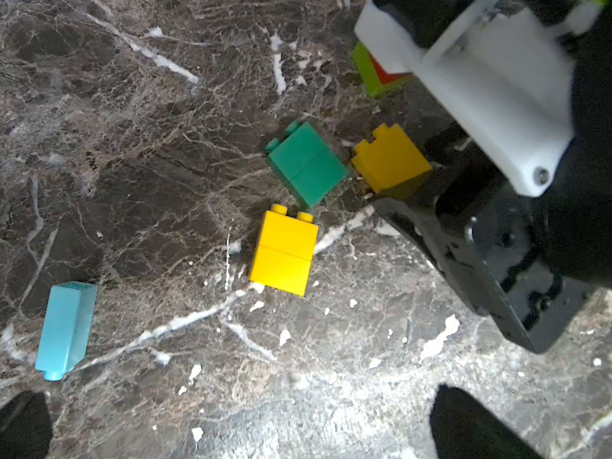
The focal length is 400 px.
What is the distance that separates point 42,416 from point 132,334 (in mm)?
143

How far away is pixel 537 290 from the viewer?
17.5 centimetres

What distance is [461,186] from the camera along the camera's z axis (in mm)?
173

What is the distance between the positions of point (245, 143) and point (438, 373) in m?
0.172

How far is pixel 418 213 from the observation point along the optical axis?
17.7cm

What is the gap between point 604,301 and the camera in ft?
0.954

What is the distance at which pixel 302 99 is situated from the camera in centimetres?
25.6

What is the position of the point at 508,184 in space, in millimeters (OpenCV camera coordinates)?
(70, -16, 156)

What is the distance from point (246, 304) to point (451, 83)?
156mm

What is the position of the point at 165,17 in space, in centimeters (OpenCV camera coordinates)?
(-9.2, -13.0, 23.8)

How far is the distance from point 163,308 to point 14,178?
0.385 ft

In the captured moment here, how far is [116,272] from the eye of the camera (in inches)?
8.86

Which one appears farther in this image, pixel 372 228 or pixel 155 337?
pixel 372 228

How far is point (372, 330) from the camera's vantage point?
0.257 meters

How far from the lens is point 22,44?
217 millimetres

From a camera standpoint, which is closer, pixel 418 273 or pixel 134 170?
pixel 134 170

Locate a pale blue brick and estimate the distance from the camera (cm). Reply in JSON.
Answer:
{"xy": [67, 329], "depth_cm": 18.9}

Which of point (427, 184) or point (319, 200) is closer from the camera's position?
point (427, 184)
